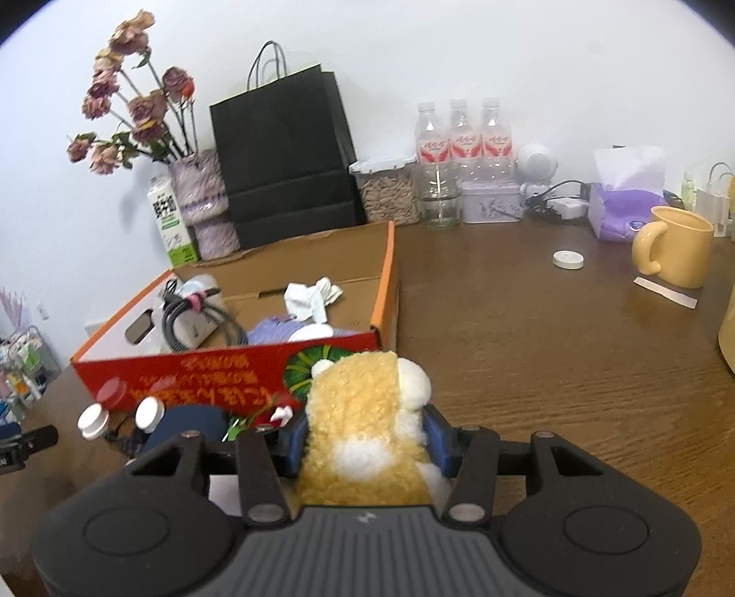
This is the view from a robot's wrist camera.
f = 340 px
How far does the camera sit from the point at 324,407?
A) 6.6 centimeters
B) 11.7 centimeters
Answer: B) 11.7 centimeters
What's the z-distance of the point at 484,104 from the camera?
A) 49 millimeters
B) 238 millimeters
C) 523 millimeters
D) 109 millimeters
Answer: C) 523 millimeters
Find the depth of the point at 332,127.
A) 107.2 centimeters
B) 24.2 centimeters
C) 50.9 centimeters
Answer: C) 50.9 centimeters
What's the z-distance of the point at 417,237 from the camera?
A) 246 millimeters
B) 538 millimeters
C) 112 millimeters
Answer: B) 538 millimeters
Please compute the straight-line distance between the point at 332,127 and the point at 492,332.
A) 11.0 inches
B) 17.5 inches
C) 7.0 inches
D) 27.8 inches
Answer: B) 17.5 inches
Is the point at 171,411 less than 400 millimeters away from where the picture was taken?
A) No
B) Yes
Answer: B) Yes
